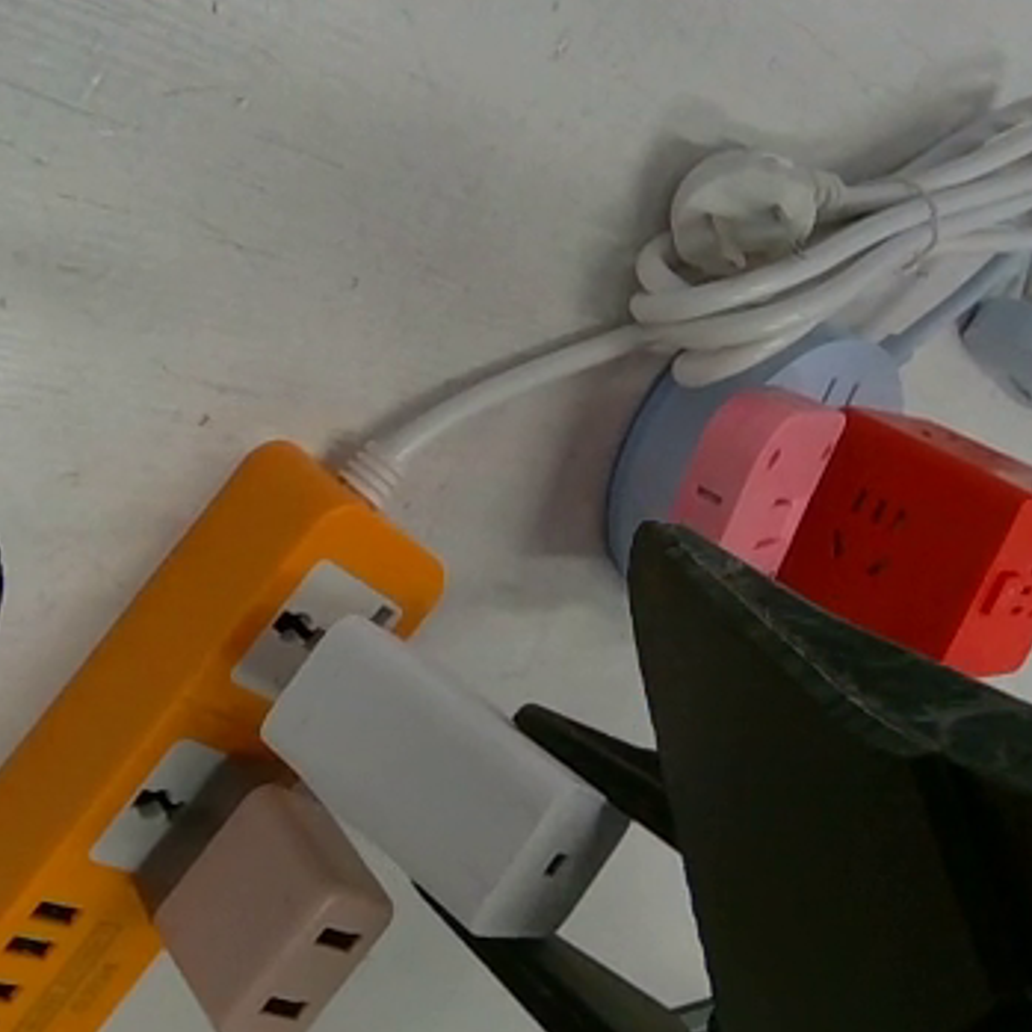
| the plug at x=394, y=746 span (millimetres) | 69 |
| the red cube socket at x=935, y=539 → the orange power strip at x=34, y=935 length (millimetres) | 252 |
| width (the plug at x=394, y=746) (millimetres) | 32 |
| the plug at x=394, y=746 range from camera (millimetres) | 213 |
